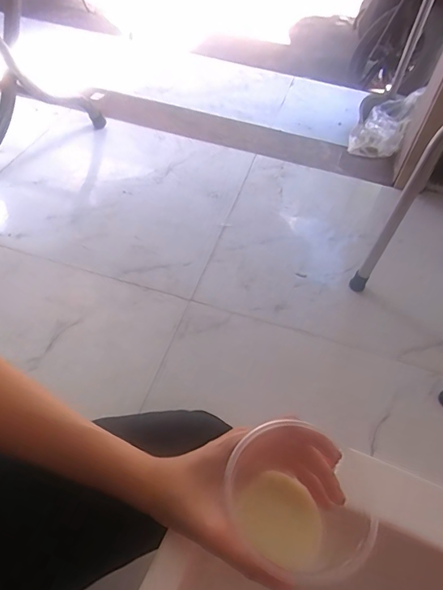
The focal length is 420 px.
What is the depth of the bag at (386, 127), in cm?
125.9
